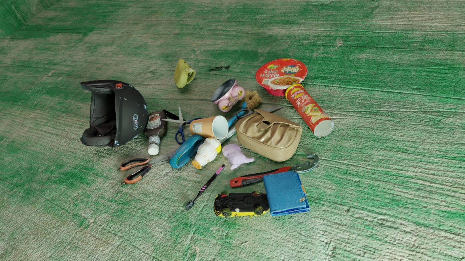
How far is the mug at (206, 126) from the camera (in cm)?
112.5
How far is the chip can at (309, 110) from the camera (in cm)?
110.1
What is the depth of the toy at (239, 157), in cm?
104.8
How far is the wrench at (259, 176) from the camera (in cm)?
97.9
